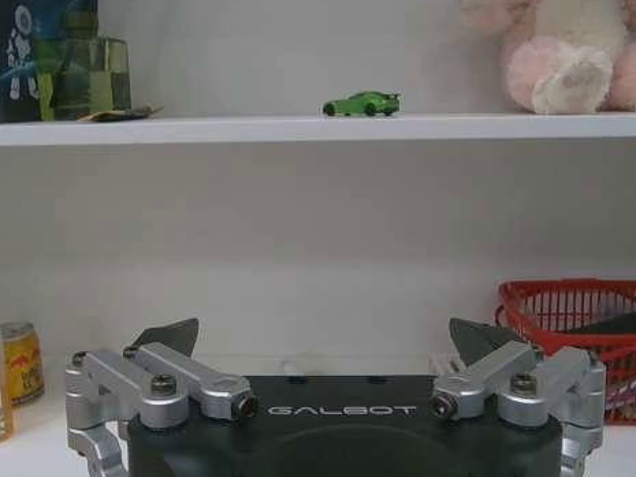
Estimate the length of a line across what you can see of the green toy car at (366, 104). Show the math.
Actual size ≈ 7.9 cm
Opposite edges: (324, 104), (400, 104)
Apparent size = 400 − 324 = 76 px
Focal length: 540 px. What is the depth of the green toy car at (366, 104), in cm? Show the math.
Depth = focal length × actual size / apparent size = 540 × 7.9 / 76 = 56.1 cm
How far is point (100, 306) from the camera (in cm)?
77.3
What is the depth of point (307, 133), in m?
0.474
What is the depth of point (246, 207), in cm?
73.3
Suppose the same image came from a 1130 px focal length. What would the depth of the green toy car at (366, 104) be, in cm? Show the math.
Depth = focal length × actual size / apparent size = 1130 × 7.9 / 76 = 117.5 cm
